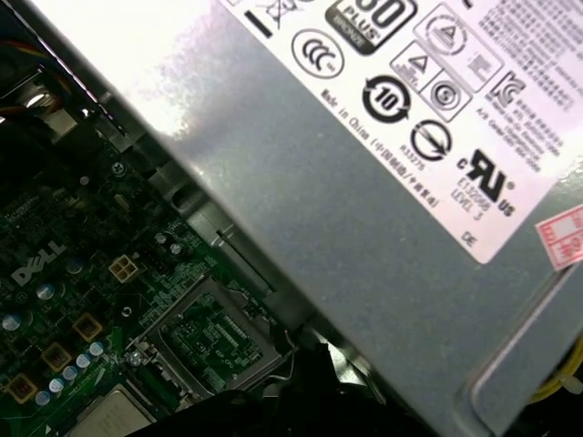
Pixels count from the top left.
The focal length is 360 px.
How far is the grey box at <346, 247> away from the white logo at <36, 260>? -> I get 18.1cm.
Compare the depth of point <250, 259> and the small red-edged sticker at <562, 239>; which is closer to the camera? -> The nearer one is the small red-edged sticker at <562, 239>.
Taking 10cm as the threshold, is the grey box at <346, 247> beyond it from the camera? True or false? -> False
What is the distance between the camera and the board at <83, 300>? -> About 17.1cm.
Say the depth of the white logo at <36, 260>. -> Close to 17.1cm.
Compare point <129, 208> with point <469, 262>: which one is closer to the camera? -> I'd say point <469, 262>.
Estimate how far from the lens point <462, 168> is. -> Somewhere near 4.9cm.
